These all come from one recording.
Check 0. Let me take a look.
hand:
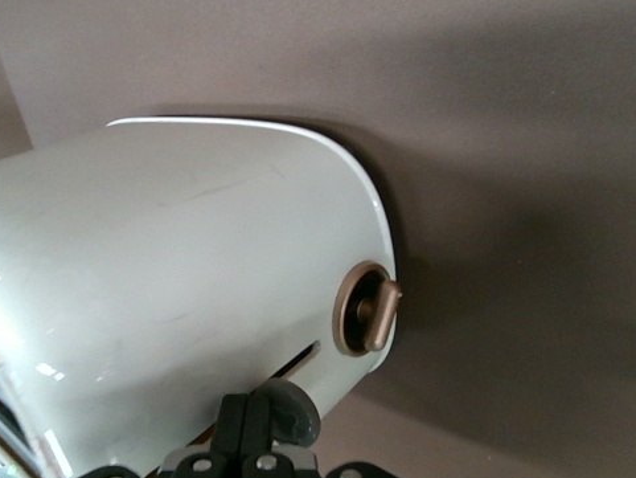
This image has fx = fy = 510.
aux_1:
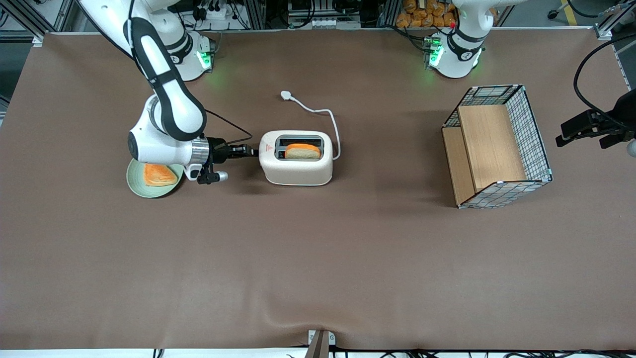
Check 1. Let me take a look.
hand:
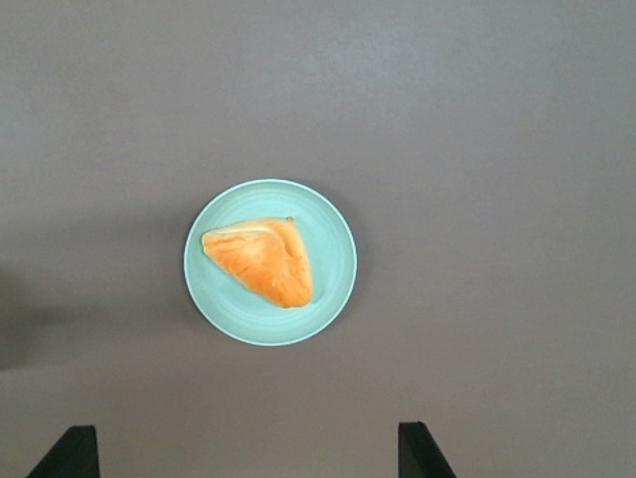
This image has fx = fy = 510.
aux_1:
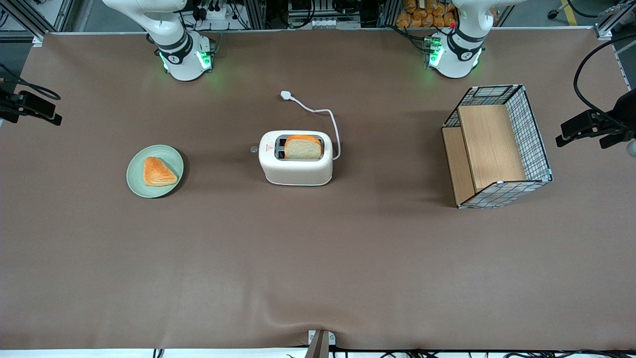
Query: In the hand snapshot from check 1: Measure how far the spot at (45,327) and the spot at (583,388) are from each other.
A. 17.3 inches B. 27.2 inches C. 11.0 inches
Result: B
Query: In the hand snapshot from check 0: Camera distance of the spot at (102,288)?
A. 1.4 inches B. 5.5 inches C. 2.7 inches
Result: B
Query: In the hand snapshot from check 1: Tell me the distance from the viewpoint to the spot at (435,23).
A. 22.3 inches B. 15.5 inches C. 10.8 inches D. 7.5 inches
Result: A
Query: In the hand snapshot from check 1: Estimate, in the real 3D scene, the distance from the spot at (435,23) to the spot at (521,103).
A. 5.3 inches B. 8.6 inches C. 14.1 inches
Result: A
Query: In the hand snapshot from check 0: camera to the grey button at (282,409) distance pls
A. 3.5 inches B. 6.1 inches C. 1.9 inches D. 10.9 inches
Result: B
